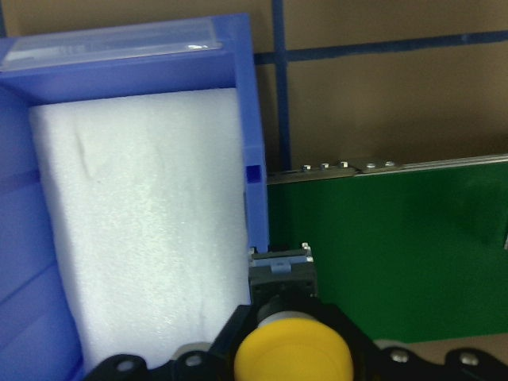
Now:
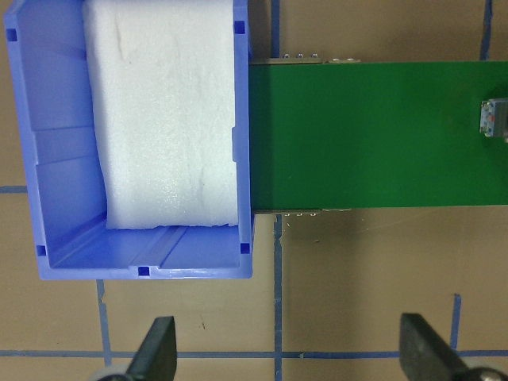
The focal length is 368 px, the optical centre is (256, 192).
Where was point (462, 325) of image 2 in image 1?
out of view
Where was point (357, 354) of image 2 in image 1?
out of view
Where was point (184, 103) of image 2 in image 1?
[174, 225]
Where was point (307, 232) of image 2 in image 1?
hidden
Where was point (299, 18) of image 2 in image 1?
[308, 104]
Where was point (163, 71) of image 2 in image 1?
[144, 188]
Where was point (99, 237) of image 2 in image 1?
out of view
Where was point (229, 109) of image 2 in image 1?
[232, 228]
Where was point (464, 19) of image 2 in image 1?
out of view
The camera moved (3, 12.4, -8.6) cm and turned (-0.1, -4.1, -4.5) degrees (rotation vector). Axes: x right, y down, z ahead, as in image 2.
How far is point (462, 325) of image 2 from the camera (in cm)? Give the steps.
Match in image 1: out of view, so can't triangulate
Depth by eye ≈ 50.0 cm
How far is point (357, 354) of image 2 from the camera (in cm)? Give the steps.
Match in image 1: out of view, so can't triangulate
Depth by eye ≈ 51.2 cm
